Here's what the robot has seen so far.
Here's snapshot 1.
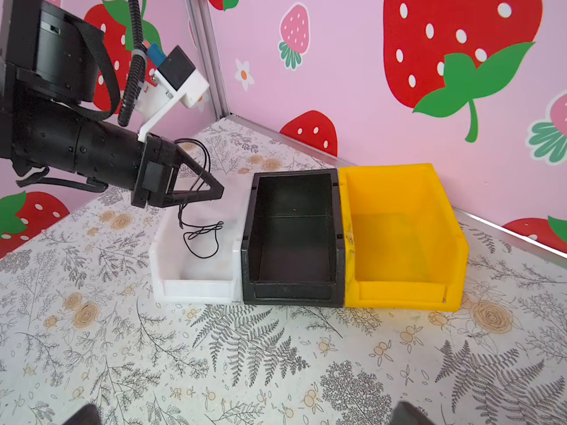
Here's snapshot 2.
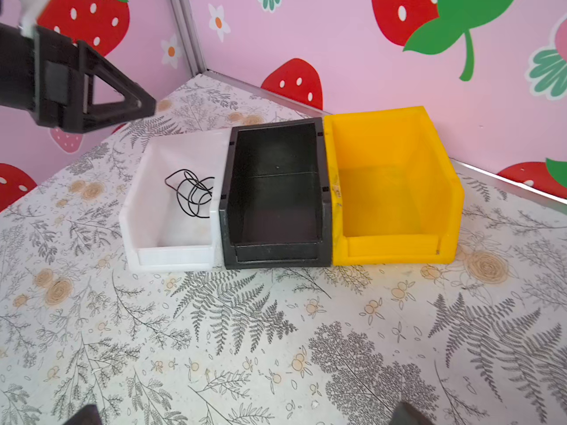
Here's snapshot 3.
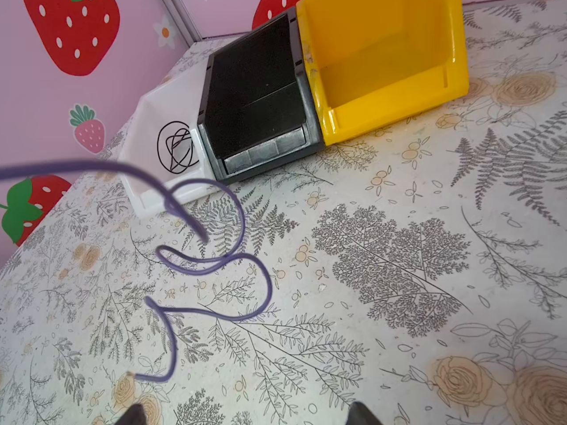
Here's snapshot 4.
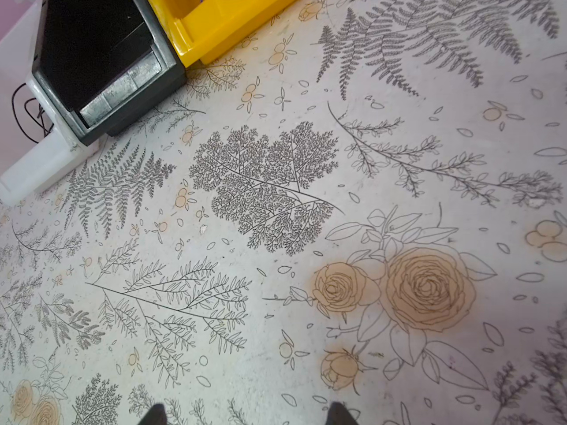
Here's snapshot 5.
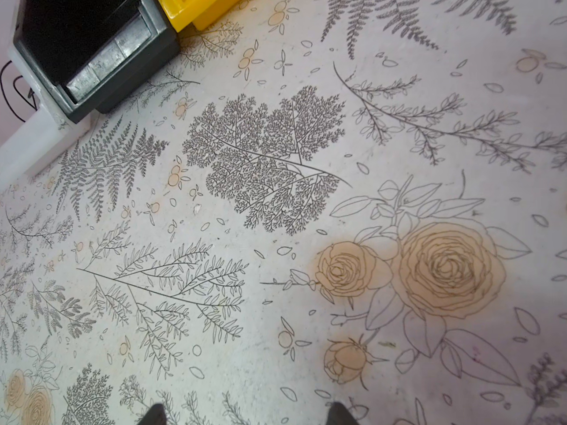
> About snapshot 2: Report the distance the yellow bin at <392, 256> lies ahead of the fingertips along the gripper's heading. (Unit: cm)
21.3 cm
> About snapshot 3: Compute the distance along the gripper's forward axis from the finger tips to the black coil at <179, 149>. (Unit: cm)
43.0 cm
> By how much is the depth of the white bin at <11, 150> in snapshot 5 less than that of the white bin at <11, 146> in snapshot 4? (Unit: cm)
5.3 cm
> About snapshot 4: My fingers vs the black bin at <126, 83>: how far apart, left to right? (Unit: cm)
left: 10.1 cm
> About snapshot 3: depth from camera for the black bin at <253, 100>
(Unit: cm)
43.4 cm
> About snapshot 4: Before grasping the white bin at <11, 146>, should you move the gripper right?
no
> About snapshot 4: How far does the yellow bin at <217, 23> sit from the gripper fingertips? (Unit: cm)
25.9 cm
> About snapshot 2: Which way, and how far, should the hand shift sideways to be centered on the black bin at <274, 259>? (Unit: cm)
right: 3.6 cm
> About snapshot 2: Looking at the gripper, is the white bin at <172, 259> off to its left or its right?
left
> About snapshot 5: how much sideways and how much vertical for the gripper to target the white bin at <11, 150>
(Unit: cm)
left: 22.6 cm; up: 4.0 cm
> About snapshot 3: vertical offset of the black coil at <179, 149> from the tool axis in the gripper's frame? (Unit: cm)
up: 1.3 cm
